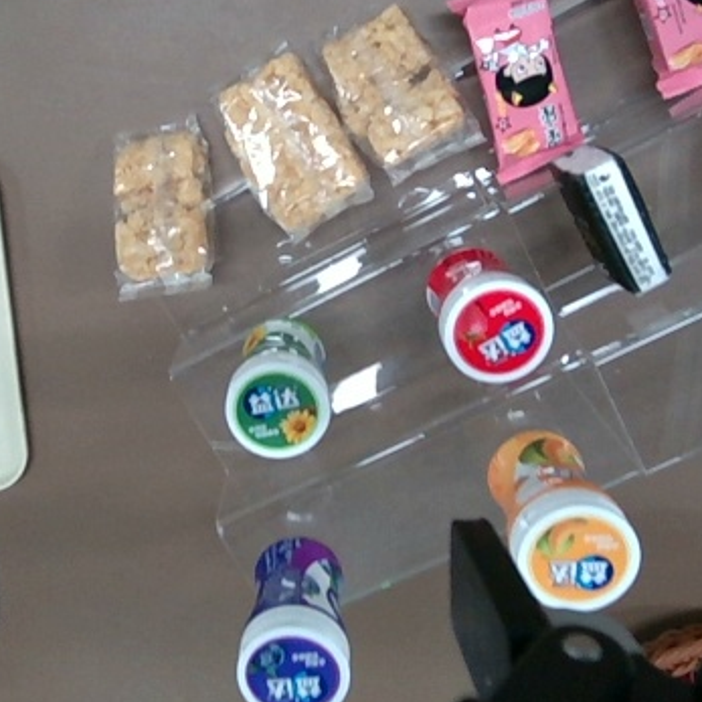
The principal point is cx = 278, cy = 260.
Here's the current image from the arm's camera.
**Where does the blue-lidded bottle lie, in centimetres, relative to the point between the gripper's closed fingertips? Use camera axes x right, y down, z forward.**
1.8, 12.2, 21.0

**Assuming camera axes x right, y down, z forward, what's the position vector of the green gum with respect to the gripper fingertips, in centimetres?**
1.1, 2.0, 25.0

